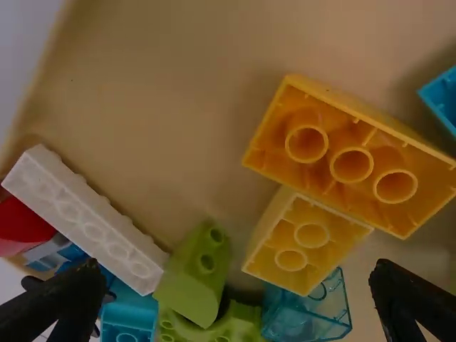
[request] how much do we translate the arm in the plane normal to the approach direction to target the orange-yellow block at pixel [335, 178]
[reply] 33 mm to the right, 31 mm up
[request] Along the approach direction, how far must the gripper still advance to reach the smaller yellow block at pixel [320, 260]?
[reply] 17 mm
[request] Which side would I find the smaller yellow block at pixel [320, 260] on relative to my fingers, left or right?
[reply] Right
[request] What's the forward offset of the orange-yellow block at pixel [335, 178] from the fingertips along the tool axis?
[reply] 11 mm
